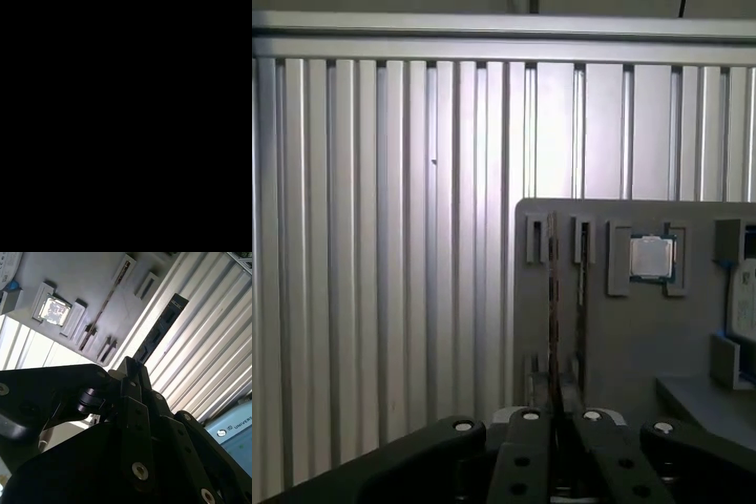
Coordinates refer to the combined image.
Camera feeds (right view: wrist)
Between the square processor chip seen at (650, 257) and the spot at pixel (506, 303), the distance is 119 mm.
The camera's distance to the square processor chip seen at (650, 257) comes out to 317 mm.
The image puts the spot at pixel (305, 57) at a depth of 336 mm.
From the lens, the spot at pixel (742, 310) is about 298 mm away.
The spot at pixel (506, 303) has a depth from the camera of 338 mm.
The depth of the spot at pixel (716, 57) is 326 mm.
